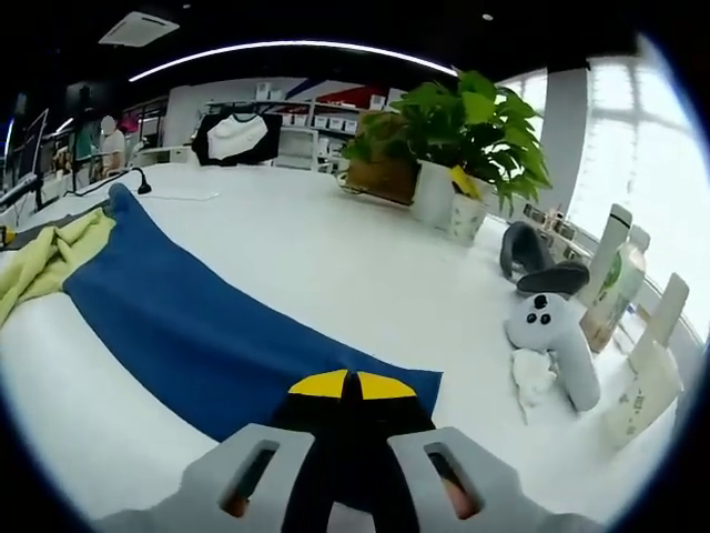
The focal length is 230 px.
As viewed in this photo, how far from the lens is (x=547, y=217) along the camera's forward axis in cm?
33.9

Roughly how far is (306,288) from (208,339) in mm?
94

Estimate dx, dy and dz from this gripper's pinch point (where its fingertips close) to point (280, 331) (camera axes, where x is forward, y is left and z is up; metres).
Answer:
(0.011, 0.057, 0.014)

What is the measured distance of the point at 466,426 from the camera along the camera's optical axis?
0.098 m

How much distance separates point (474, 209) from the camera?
14.49 inches

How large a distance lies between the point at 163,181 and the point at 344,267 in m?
0.614

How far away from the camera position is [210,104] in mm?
3976

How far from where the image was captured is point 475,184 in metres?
0.367

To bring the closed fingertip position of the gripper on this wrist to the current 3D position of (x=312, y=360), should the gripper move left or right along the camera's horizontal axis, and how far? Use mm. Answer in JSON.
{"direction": "left", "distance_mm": 34}

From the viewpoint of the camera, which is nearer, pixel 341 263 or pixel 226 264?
pixel 226 264

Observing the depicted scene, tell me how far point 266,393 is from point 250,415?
16 mm

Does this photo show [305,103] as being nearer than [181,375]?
No

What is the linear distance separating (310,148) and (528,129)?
7.022ft

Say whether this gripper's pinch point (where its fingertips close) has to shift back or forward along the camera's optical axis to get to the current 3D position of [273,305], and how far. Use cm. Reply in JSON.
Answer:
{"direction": "forward", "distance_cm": 3.6}

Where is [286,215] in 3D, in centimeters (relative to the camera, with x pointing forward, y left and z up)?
(34.4, 10.1, 7.6)

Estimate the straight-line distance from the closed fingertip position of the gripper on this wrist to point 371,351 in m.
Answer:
0.017

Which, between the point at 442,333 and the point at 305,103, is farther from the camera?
the point at 305,103

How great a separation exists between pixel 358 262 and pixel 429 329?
10.9cm

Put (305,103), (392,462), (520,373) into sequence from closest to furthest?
(392,462) < (520,373) < (305,103)

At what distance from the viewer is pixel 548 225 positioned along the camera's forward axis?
0.333 m

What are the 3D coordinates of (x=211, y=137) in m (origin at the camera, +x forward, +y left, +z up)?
(0.846, 0.675, 0.614)

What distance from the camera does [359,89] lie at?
397.2 cm

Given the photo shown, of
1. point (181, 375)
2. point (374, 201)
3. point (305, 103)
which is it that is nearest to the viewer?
point (181, 375)

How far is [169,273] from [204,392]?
0.399ft

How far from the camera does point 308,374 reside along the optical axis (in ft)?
0.372

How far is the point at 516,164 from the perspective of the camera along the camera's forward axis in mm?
351

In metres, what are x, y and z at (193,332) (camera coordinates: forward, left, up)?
(0.116, 0.098, -0.042)
